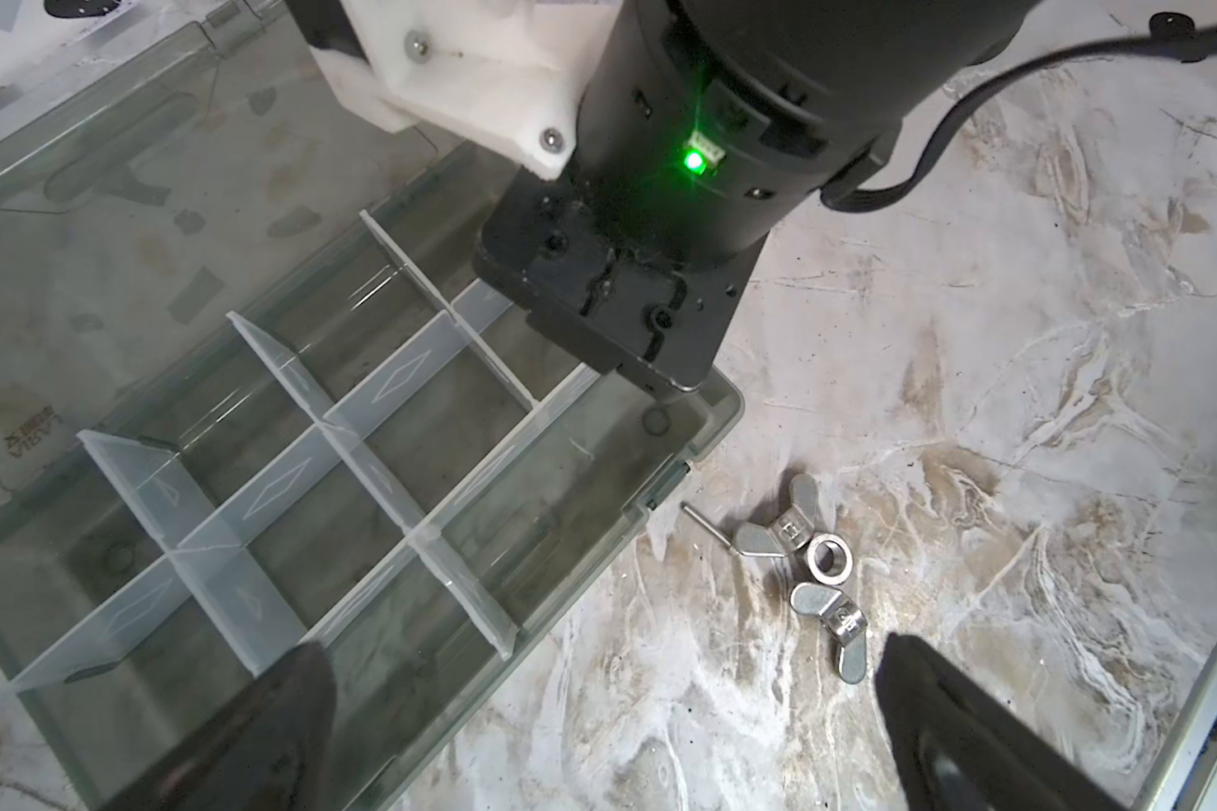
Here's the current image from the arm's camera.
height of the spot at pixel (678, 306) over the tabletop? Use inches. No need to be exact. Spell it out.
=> seven inches
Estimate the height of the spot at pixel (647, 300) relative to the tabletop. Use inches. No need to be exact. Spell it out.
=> seven inches
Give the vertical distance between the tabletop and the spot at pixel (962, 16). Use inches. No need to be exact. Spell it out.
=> ten inches
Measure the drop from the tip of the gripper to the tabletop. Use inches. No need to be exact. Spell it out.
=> eight inches
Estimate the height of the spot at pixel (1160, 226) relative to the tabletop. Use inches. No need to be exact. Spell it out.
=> zero inches
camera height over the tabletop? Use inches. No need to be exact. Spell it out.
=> twelve inches
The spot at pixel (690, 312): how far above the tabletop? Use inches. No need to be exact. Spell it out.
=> seven inches
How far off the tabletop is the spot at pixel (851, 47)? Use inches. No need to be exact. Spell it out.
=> ten inches
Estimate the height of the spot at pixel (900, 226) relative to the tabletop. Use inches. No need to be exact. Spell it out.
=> zero inches
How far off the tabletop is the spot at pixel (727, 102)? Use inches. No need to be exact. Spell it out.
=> nine inches
